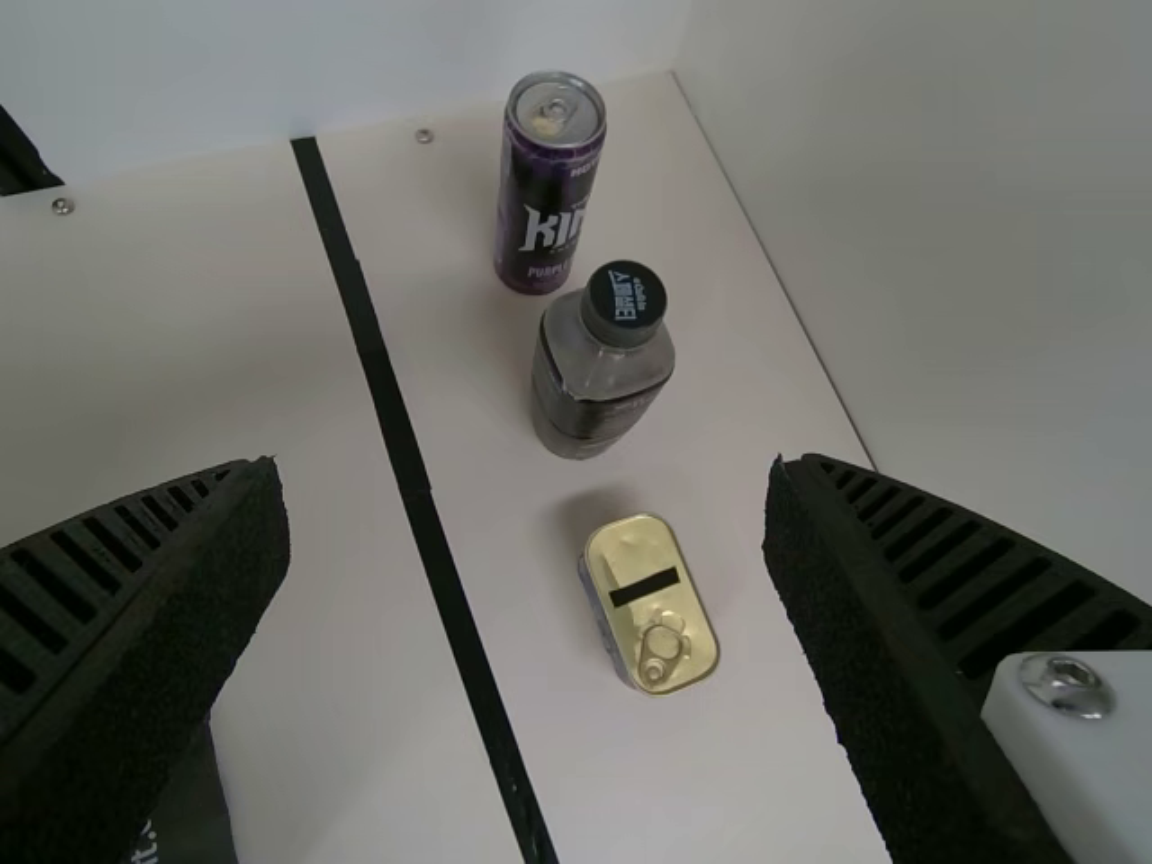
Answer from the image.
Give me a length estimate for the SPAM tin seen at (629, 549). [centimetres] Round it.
approximately 10cm

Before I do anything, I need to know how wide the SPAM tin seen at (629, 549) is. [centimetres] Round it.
approximately 6cm

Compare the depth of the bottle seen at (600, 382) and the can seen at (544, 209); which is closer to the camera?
the bottle

